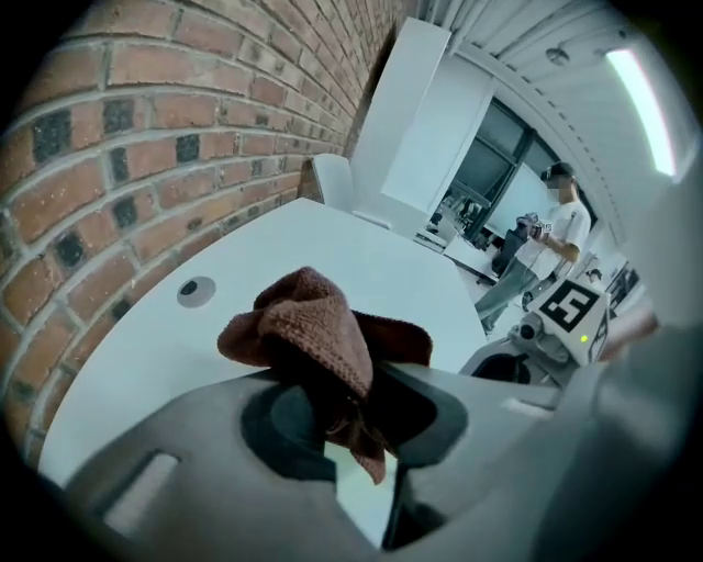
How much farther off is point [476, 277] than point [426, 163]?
Approximately 0.77 m.
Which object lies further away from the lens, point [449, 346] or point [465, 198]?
Point [465, 198].
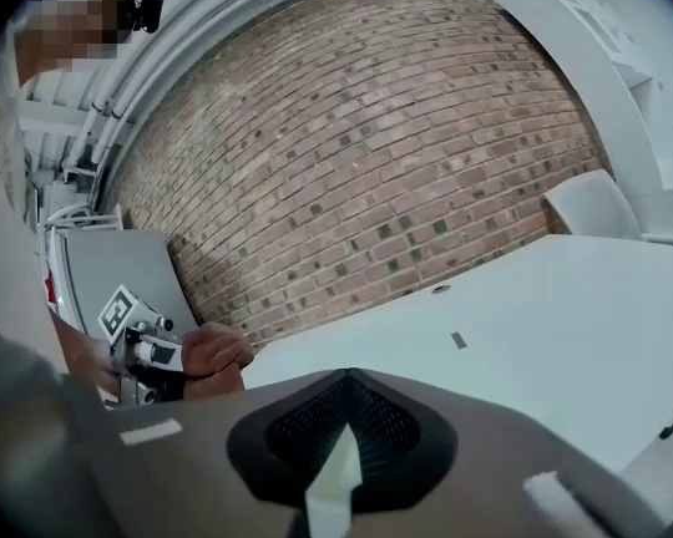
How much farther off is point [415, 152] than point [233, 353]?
Approximately 0.35 m.
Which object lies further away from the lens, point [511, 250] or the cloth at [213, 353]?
Point [511, 250].
